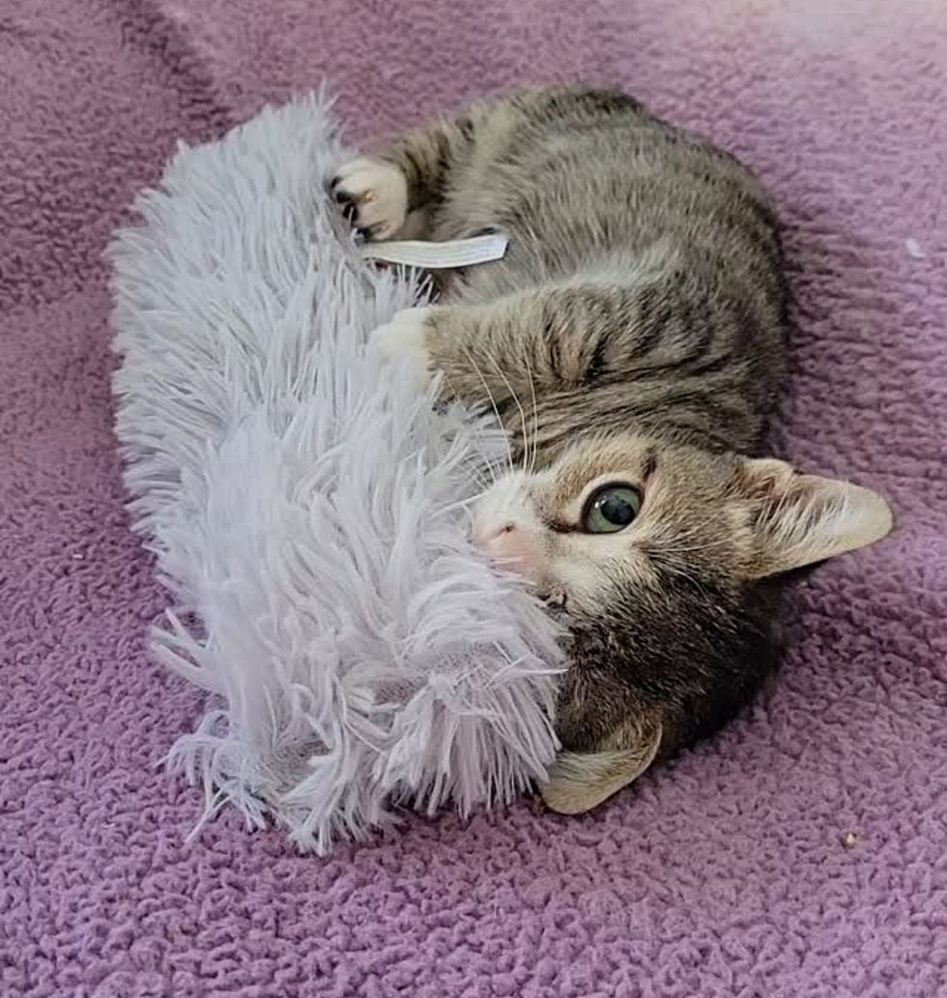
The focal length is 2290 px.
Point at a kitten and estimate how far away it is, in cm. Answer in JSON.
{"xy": [617, 402], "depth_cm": 77.5}
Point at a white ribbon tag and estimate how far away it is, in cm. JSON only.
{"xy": [440, 251], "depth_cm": 84.5}
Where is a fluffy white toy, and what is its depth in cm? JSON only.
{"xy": [315, 505], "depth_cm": 70.4}
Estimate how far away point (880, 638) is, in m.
0.779
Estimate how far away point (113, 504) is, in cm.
78.4
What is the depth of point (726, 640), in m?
0.717
